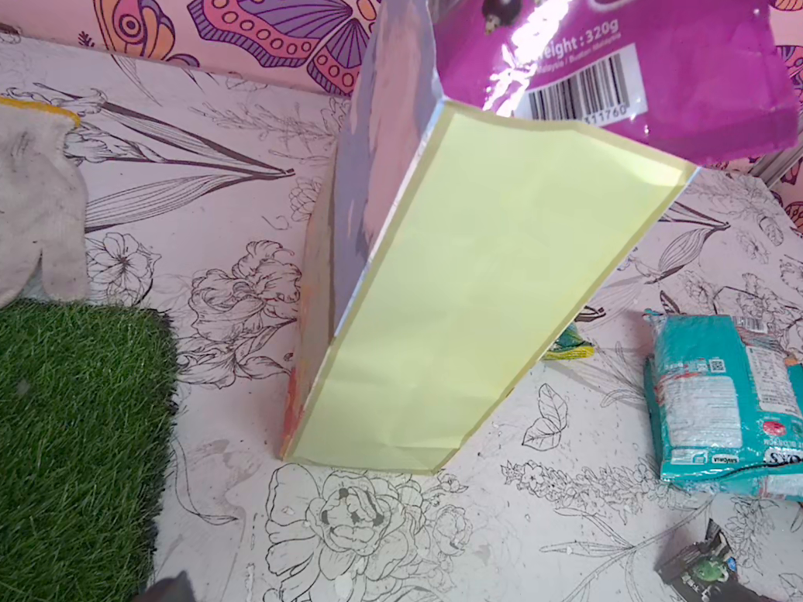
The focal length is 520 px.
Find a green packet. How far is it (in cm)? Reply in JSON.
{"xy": [731, 400], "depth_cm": 44.9}
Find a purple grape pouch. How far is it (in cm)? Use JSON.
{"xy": [642, 52], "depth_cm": 18.2}
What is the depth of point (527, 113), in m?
0.190
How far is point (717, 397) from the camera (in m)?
0.452
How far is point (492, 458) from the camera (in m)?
0.407
